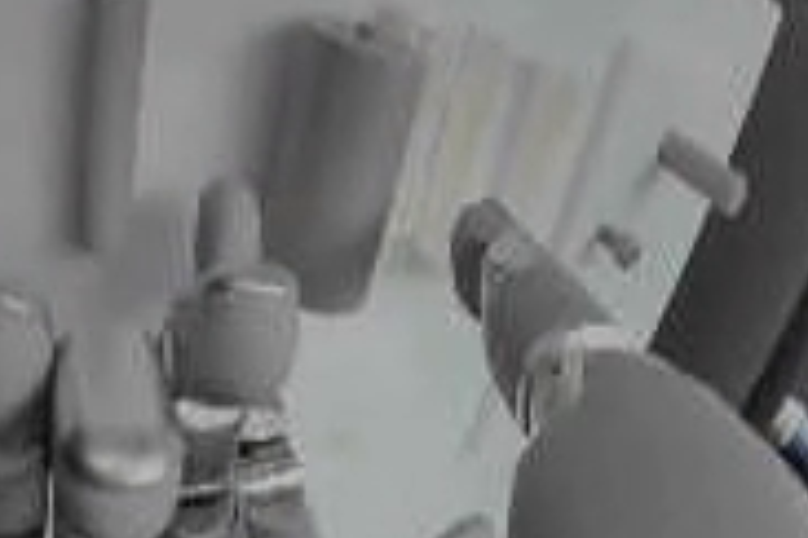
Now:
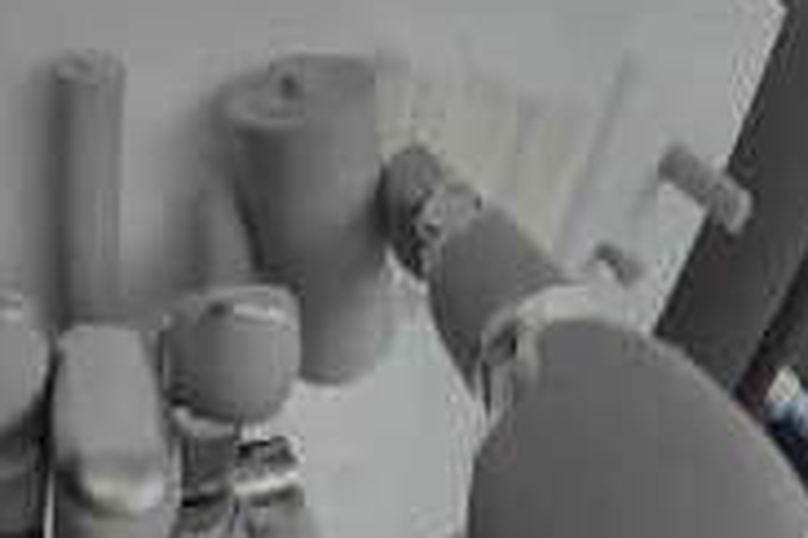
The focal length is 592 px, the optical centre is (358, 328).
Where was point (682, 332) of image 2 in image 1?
[690, 340]
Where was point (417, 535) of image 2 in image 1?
[419, 525]
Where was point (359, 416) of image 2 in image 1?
[365, 384]
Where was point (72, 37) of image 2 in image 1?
out of view
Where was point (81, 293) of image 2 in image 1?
[105, 208]
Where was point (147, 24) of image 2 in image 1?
out of view
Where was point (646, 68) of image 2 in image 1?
[647, 58]
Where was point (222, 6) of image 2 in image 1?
out of view
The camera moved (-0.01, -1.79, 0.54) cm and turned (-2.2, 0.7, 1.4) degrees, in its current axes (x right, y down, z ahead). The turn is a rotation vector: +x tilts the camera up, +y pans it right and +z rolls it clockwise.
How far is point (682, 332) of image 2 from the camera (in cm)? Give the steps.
Match in image 1: (690, 340)
Lens distortion: too large to triangulate
Depth ~ 41.5 cm
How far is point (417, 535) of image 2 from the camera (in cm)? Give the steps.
Match in image 1: (419, 525)
Lens distortion: too large to triangulate
Depth ~ 29.9 cm
